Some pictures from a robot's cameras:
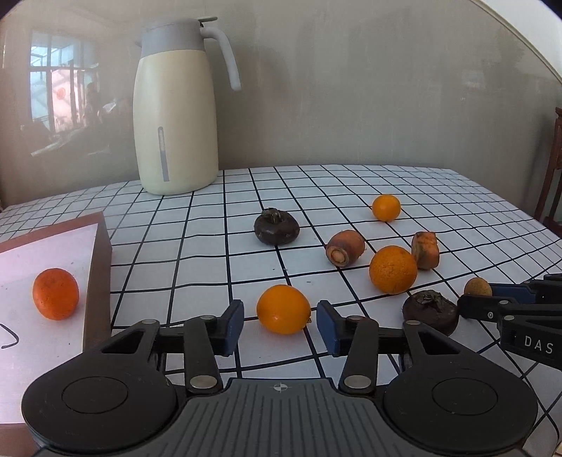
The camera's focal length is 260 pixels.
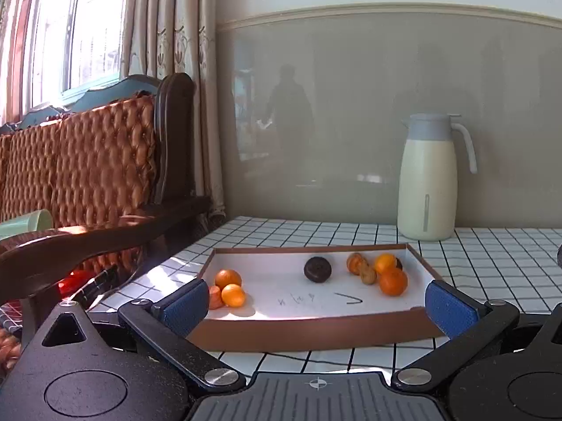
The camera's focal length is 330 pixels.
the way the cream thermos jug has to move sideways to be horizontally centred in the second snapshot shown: left.
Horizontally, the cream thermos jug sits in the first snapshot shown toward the left.
